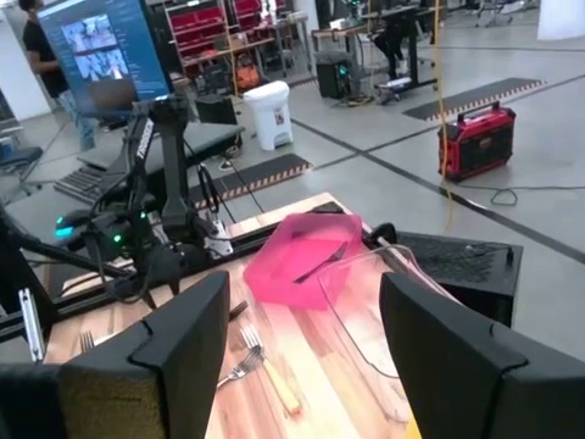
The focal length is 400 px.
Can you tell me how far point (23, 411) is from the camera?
1.31 inches

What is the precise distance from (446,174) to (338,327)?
95.28 inches

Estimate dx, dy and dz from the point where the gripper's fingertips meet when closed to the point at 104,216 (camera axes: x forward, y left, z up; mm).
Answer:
(555, 331, 24)

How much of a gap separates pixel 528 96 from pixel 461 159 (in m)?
1.907

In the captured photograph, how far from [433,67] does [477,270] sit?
473.9cm

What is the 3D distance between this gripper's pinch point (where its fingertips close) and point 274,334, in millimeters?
637

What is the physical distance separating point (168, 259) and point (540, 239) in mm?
2086

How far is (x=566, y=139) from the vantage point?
10.053ft

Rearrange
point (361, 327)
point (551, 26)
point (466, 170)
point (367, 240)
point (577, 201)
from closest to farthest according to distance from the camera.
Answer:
point (361, 327), point (367, 240), point (577, 201), point (466, 170), point (551, 26)

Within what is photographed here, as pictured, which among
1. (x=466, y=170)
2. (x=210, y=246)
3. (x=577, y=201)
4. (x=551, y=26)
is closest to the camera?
(x=210, y=246)

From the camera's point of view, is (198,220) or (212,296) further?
(198,220)

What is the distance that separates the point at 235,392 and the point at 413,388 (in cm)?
59.6

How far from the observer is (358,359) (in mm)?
639

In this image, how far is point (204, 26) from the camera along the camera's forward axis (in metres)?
5.502

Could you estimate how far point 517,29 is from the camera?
20.356ft

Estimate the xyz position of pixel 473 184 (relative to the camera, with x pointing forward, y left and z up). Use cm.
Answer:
(274.8, -122.4, 23.5)

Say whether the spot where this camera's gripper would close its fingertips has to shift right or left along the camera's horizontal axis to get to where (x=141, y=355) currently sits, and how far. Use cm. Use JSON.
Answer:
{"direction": "left", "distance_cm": 2.8}

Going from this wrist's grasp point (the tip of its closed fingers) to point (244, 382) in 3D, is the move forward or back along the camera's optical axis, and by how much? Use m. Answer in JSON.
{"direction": "forward", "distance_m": 0.526}

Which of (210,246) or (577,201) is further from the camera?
(577,201)

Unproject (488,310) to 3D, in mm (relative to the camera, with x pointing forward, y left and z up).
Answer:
(1122, -541, -252)

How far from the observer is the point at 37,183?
3.694 metres

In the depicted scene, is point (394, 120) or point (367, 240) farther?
point (394, 120)

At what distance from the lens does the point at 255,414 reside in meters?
0.582

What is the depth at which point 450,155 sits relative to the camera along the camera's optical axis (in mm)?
2737

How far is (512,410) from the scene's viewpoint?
59 mm

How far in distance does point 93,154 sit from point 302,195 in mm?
1750

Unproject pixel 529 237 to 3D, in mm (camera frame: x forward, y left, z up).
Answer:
(2157, -1255, -94)
